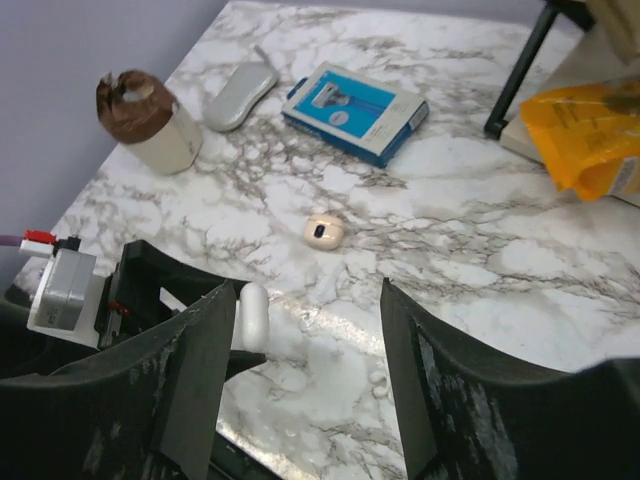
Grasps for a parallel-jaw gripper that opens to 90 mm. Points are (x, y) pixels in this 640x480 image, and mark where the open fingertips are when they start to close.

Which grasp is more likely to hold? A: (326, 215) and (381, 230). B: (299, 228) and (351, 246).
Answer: B

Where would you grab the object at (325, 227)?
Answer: [[301, 232], [352, 238]]

